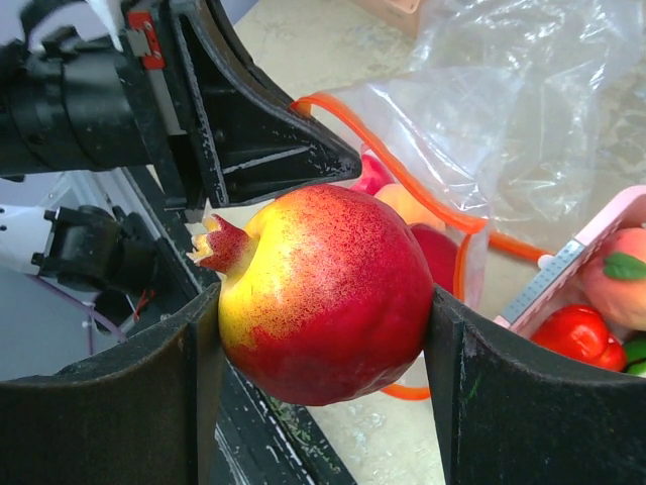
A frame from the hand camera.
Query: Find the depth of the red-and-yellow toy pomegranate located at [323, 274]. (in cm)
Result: 10.6 cm
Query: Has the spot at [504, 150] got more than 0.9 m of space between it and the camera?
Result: no
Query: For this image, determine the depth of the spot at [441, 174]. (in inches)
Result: 8.0 in
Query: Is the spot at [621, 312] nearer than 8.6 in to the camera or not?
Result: no
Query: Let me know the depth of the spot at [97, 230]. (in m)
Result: 0.428 m
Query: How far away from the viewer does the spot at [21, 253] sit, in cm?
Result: 38.5 cm
